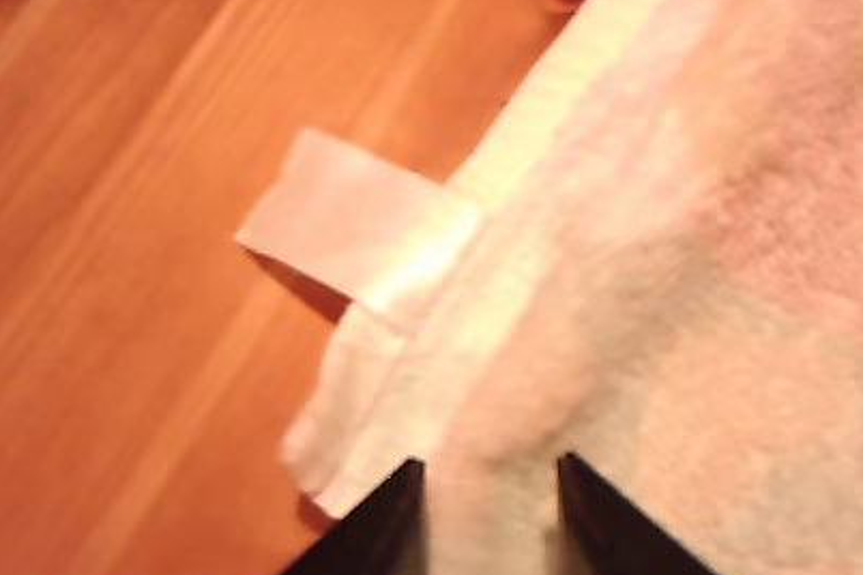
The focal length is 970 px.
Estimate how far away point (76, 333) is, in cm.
20.2
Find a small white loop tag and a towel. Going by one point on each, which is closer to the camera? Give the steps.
Small white loop tag: at (348, 219), depth: about 19.7 cm
Towel: at (793, 264), depth: about 17.4 cm
Compare the depths: 17.4 < 19.7
Closer to the camera: towel
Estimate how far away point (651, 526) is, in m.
0.108
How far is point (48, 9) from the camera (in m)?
0.234
